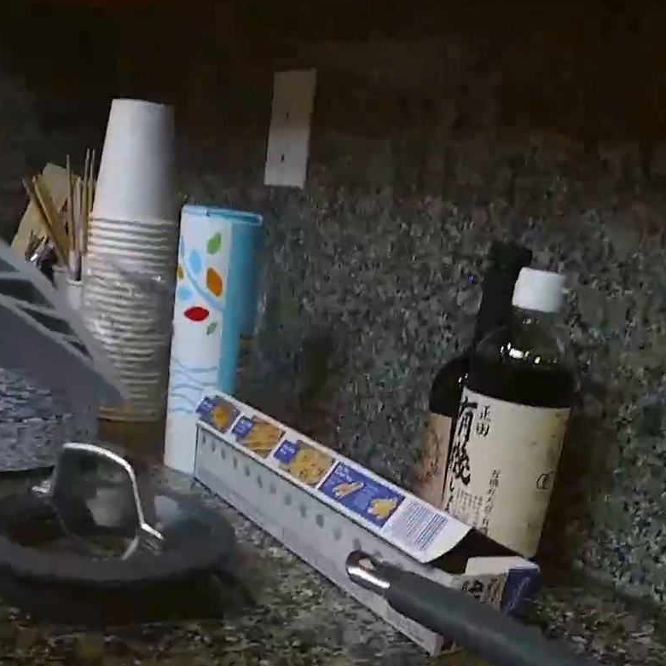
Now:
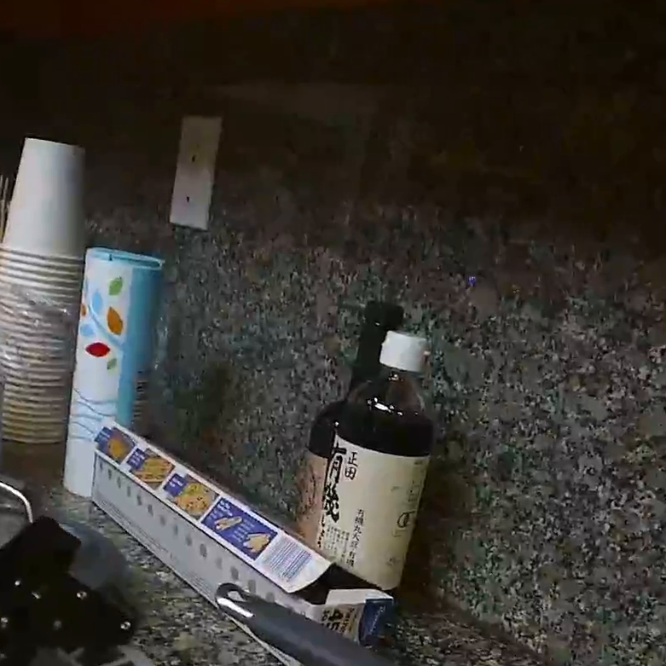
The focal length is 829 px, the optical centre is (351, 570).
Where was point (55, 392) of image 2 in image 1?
[151, 366]
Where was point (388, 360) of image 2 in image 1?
[522, 301]
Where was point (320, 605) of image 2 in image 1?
[458, 575]
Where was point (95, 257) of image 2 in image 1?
[191, 215]
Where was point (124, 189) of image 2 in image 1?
[211, 157]
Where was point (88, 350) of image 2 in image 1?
[186, 315]
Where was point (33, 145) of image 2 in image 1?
[121, 106]
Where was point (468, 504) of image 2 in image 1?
[610, 464]
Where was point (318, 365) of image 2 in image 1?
[432, 322]
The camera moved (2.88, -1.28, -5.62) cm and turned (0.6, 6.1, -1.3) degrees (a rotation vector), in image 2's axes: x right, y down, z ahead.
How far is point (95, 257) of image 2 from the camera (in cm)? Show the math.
Same point in image 1: (191, 215)
Lens distortion: too large to triangulate
Depth by eye: about 67.7 cm
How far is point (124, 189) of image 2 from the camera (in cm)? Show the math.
Same point in image 1: (211, 157)
Lens distortion: too large to triangulate
Depth by eye: about 94.7 cm
